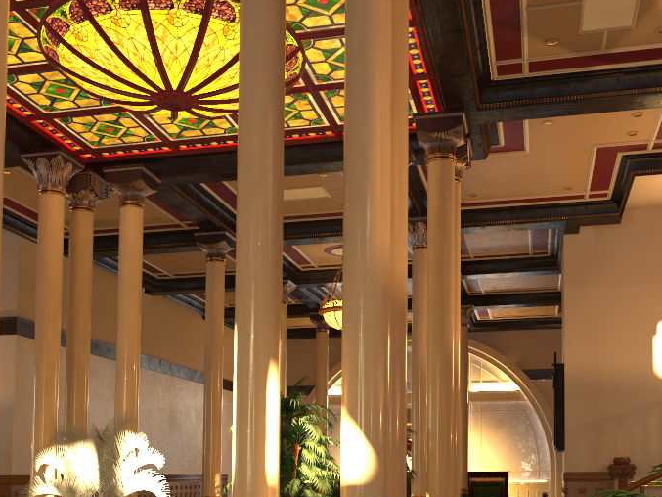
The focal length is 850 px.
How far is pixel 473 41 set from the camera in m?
10.0

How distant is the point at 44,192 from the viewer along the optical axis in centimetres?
1262

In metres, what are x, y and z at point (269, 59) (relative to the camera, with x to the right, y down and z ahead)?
(-0.48, -1.37, 6.79)

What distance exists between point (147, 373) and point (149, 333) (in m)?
1.04

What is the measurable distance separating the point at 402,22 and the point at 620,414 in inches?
415

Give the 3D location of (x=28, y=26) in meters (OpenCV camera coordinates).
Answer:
(-3.31, -2.33, 10.03)

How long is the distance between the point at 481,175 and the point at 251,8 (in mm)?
8182

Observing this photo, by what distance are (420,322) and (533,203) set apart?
117 inches

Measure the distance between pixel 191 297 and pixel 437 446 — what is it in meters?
14.2

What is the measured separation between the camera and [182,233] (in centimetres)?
1750

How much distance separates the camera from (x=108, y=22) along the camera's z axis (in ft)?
30.7

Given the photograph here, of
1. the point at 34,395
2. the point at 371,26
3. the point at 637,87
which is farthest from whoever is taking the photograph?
the point at 34,395

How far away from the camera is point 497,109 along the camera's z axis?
36.9ft

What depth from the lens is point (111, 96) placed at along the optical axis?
1058 cm

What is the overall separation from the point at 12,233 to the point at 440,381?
997 cm

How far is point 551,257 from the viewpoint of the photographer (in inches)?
762

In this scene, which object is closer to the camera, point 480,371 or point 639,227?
point 639,227

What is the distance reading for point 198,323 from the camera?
25.0 metres

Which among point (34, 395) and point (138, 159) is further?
point (138, 159)

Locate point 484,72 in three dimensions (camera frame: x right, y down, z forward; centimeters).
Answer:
(182, -206, 1088)

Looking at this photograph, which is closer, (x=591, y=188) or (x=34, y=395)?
(x=34, y=395)

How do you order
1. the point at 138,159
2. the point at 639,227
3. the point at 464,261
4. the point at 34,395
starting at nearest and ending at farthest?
the point at 34,395 → the point at 138,159 → the point at 639,227 → the point at 464,261

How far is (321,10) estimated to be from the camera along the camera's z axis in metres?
9.66
